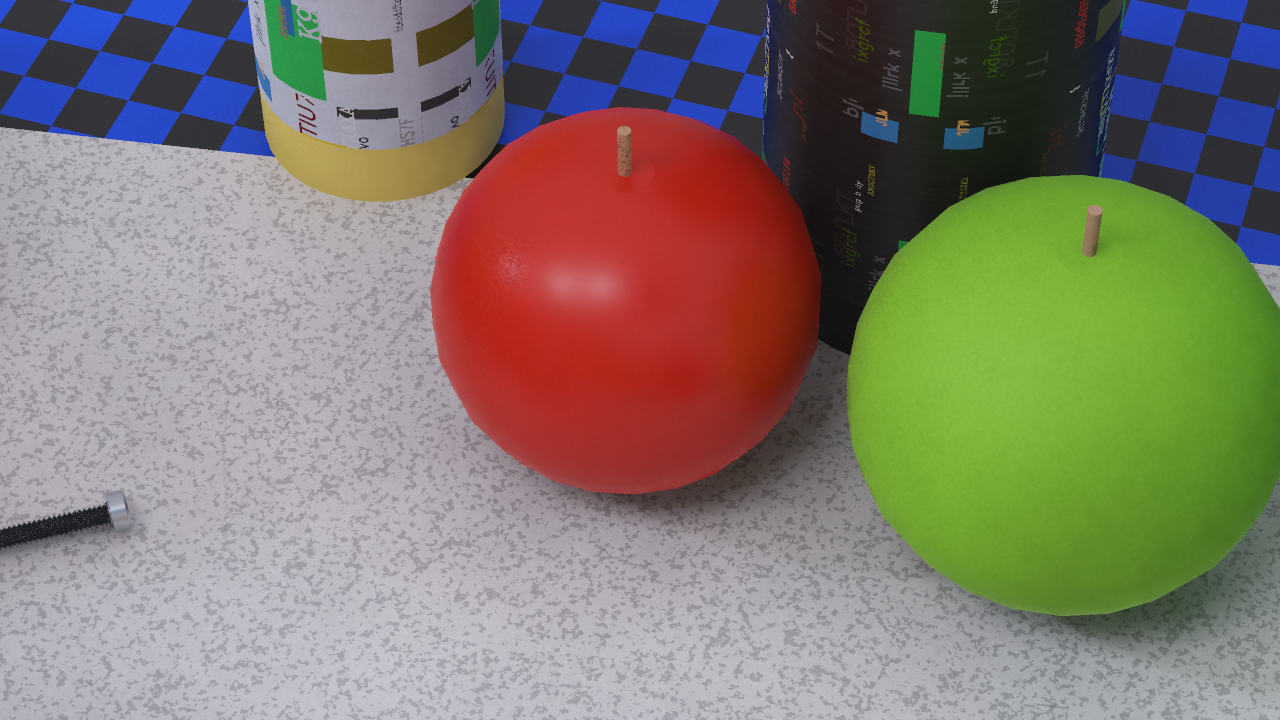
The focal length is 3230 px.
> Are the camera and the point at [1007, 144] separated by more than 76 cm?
No.
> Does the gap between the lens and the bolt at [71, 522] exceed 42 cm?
Yes.
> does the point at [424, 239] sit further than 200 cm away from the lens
No.
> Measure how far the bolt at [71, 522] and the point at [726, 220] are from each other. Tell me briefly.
approx 13.6 cm
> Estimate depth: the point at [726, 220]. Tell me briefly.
Roughly 57.4 cm from the viewpoint.
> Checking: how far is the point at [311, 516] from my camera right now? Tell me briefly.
Somewhere near 61.0 cm.
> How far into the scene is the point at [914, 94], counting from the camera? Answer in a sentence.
The camera is 58.0 cm from the point at [914, 94].
